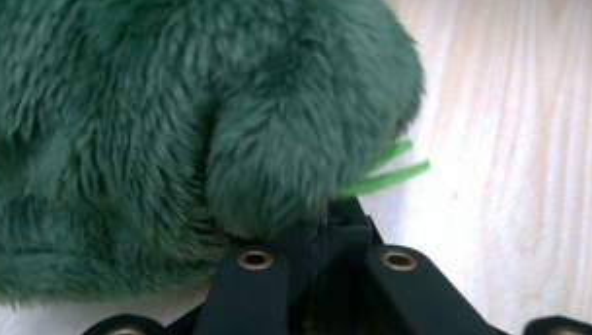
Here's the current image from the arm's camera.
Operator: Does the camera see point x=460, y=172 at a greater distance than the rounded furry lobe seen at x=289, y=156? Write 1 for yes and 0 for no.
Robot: 1
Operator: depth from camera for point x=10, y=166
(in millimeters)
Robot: Approximately 84 mm.
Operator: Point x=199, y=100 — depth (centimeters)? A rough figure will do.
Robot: The depth is 8 cm.
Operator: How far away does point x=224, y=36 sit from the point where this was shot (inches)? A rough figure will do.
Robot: Its depth is about 3 in.
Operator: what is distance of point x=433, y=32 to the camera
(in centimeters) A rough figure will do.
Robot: 16 cm.
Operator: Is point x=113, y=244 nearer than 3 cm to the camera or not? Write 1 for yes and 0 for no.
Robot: 0
